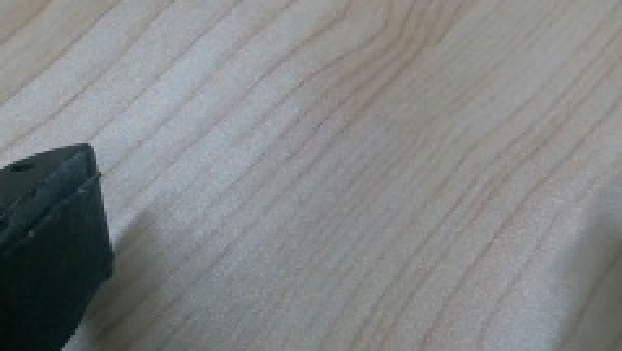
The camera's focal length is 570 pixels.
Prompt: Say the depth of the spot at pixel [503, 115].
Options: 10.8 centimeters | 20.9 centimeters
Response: 10.8 centimeters

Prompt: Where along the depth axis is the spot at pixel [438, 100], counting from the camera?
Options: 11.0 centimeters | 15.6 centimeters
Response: 11.0 centimeters

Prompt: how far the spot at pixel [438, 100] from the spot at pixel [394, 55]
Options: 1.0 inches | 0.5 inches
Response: 0.5 inches

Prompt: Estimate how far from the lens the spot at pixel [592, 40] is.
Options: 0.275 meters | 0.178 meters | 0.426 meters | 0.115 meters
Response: 0.115 meters

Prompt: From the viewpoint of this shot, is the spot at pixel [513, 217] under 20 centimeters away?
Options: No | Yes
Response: Yes

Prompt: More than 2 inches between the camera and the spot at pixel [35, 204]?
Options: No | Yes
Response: Yes

